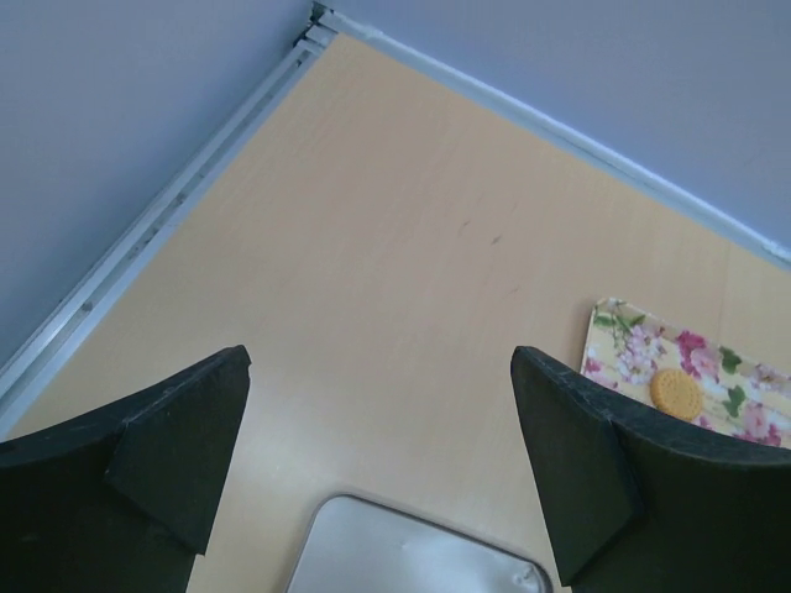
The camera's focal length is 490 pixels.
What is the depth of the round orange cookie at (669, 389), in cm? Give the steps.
Actual span ≈ 5.1 cm
Opposite edges: (651, 380), (702, 406)
Apparent span = √((702 − 651)² + (406 − 380)²) = 57 px
Distance from the camera = focal length × actual span / apparent span = 490 × 5.1 / 57 = 43.8 cm
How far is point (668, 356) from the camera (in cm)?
46.1
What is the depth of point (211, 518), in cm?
12.2
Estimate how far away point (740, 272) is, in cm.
53.3
